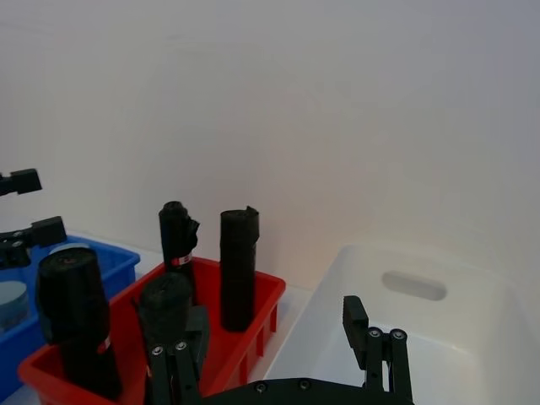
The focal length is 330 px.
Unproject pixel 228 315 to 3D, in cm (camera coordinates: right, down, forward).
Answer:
(-5.2, 14.8, 43.3)

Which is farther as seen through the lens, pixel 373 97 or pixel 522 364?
pixel 373 97

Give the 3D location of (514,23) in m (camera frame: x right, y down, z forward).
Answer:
(0.263, -0.192, 0.352)

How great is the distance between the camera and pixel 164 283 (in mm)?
255

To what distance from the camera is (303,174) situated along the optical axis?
0.49m

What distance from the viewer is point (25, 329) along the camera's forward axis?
34.0 centimetres

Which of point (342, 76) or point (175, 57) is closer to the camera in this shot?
point (342, 76)

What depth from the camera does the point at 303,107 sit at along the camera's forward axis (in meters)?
0.46

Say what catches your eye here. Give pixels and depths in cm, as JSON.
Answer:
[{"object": "white box", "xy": [439, 338], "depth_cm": 43.3}]

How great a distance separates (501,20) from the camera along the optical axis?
0.36 meters

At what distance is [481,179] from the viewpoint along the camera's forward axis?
40.8cm

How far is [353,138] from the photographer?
1.473 feet

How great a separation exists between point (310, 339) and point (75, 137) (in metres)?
0.57

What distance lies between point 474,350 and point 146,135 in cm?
57.6

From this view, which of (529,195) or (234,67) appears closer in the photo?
(529,195)

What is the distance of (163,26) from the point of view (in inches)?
19.57

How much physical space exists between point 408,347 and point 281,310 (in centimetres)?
18.0

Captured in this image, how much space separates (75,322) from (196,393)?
22.3cm
